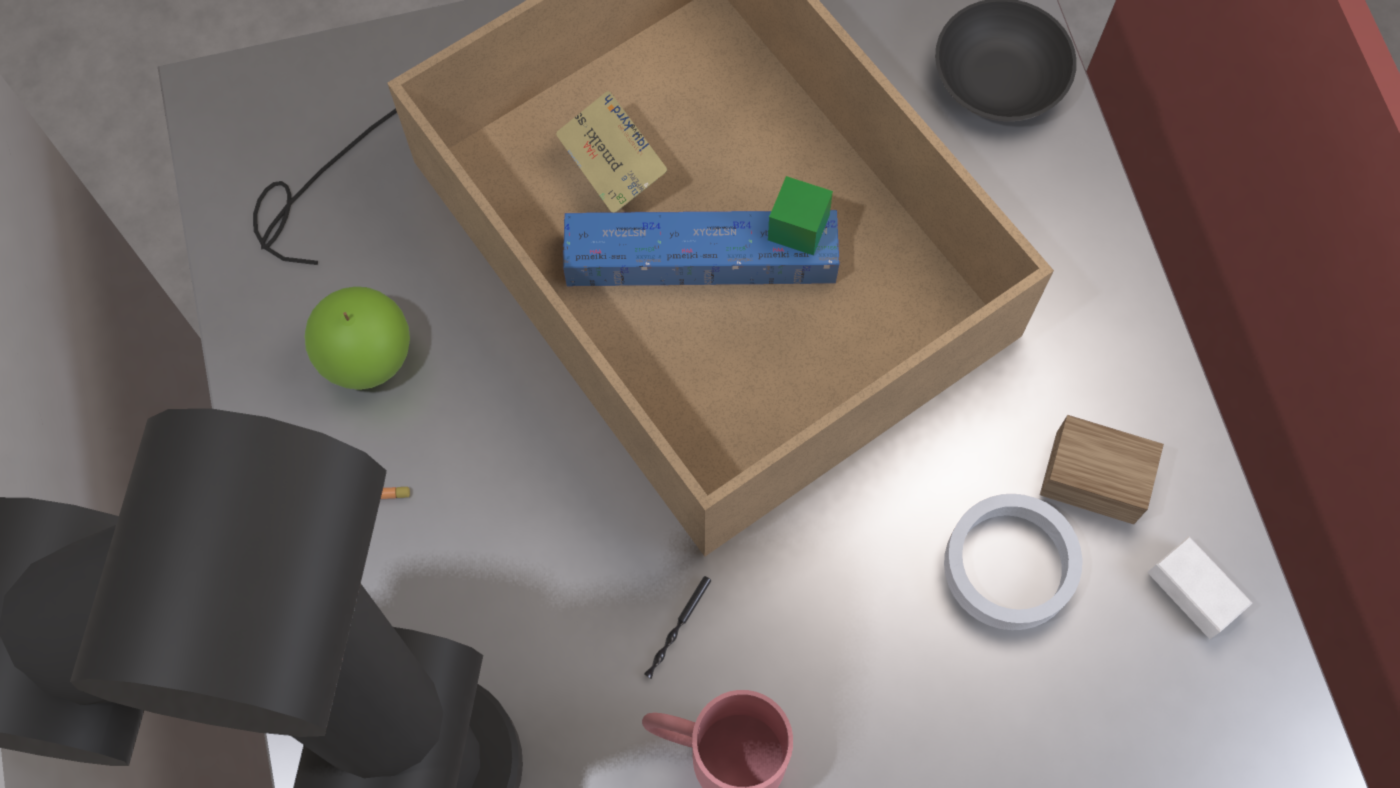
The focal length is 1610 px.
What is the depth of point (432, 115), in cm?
123.7
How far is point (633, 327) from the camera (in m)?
1.24
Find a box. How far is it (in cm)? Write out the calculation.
Pixel: (689, 250)
Endpoints: (564, 249), (838, 246)
Apparent size = sqrt((838 - 564)**2 + (249 - 246)**2) = 274 px
Real size ~ 20.8 cm
Distance from the camera = focal length * real size / apparent size = 1610 * 20.8 / 274 = 122.2 cm
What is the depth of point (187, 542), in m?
0.57
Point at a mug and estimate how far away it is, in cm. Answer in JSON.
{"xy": [732, 740], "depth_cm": 112.6}
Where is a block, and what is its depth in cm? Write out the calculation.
Pixel: (1101, 469)
Endpoints: (1050, 454), (1153, 485)
Apparent size = sqrt((1153 - 1050)**2 + (485 - 454)**2) = 108 px
Real size ~ 7.6 cm
Distance from the camera = focal length * real size / apparent size = 1610 * 7.6 / 108 = 113.3 cm
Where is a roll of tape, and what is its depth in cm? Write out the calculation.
Pixel: (1042, 520)
Endpoints: (956, 524), (1069, 599)
Apparent size = sqrt((1069 - 956)**2 + (599 - 524)**2) = 136 px
Real size ~ 9.5 cm
Distance from the camera = focal length * real size / apparent size = 1610 * 9.5 / 136 = 112.5 cm
